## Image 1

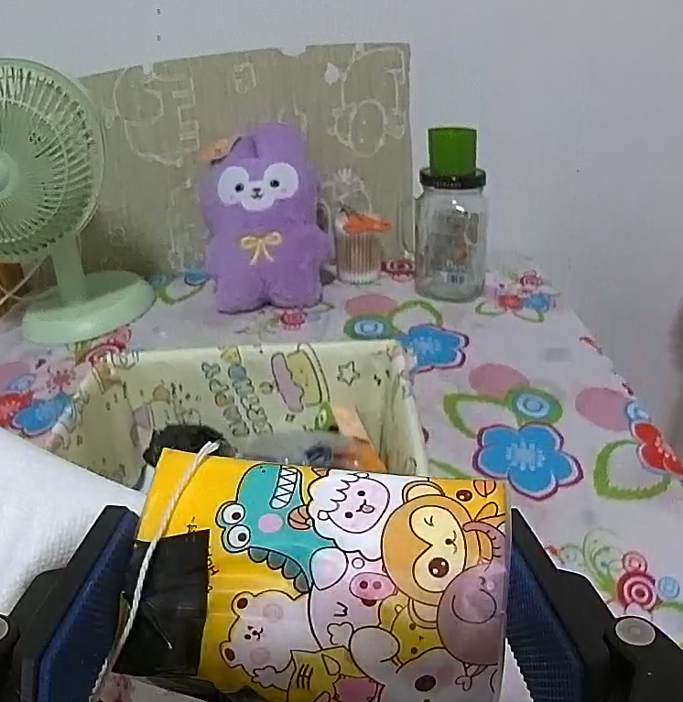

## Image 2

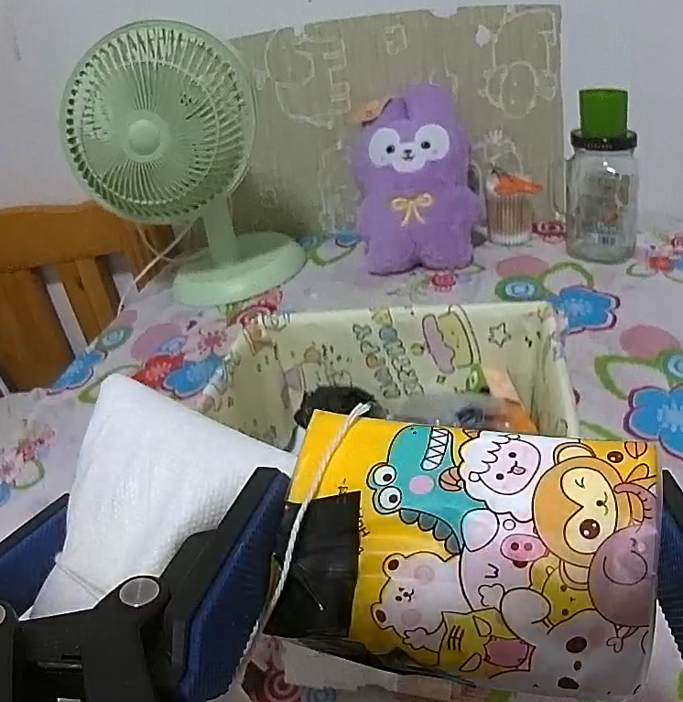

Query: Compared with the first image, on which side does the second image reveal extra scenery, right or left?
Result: left
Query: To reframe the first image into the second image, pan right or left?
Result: left
